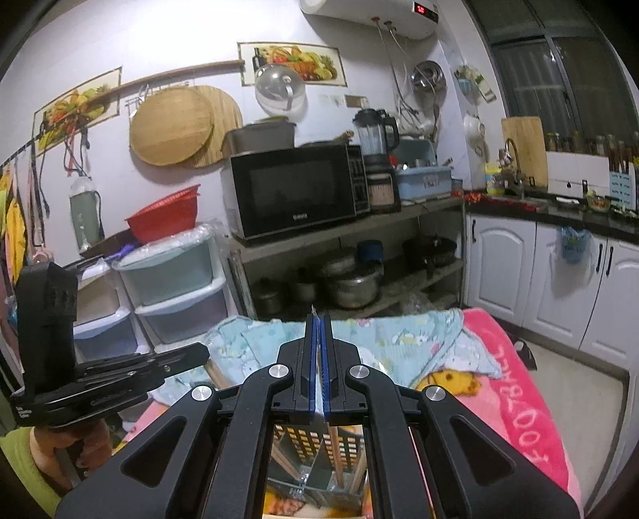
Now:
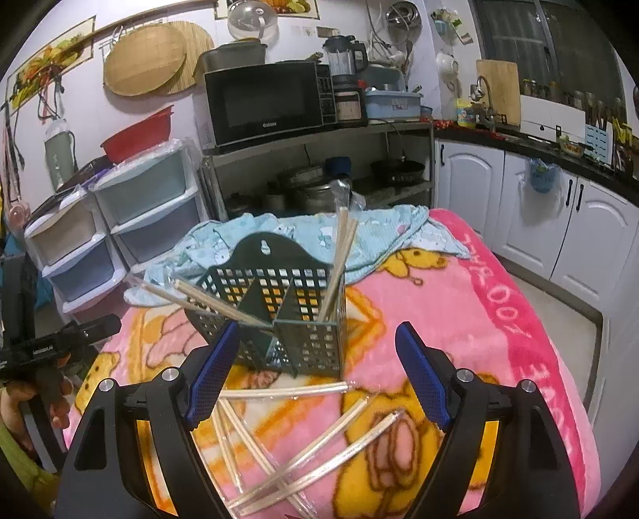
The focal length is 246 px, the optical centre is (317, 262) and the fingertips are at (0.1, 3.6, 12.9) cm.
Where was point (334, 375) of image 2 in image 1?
[356, 510]
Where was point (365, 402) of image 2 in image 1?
out of view
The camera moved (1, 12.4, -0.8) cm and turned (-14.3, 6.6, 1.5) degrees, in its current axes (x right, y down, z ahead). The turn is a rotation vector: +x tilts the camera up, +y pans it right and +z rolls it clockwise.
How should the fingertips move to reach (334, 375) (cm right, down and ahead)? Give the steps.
Match in image 1: (356, 510)
Lens distortion: too large to triangulate
Depth by eye ≈ 27.1 cm
Right of the camera ≈ 2.1 cm
Down from the camera ≈ 13.5 cm
From the fingertips = (right, down, depth) - fingertips = (2.1, 13.5, 27.1) - (0.1, 3.6, 12.9) = (2.0, 9.9, 14.2) cm
Between the fingers? no
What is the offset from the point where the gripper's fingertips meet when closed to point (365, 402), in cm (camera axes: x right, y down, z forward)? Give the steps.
Match in image 1: out of view, so can't triangulate
Depth by eye ≈ 23.8 cm
Right of the camera ≈ 5.4 cm
Down from the camera ≈ 15.7 cm
From the fingertips = (right, down, depth) - fingertips = (5.4, 15.7, 23.8) - (0.1, 3.6, 12.9) = (5.3, 12.1, 10.9) cm
Between the fingers? no
